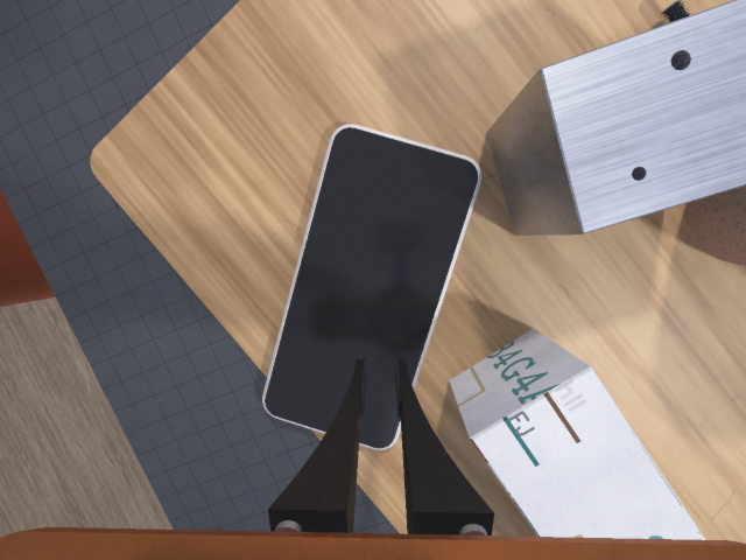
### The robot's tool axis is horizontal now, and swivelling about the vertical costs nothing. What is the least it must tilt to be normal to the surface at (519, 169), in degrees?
0°.

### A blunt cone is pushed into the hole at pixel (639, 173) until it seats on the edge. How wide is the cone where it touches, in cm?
0.4cm.

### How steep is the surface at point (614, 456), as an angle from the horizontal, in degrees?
0°.

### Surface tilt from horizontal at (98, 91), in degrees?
0°.

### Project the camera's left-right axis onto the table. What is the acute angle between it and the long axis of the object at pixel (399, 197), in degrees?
74°.

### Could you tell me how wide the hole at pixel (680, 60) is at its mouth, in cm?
0.5cm.

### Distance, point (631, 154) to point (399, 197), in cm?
9.0cm.

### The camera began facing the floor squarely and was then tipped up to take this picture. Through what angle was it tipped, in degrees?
8°.

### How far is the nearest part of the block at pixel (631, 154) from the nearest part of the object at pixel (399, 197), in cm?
0.9cm.

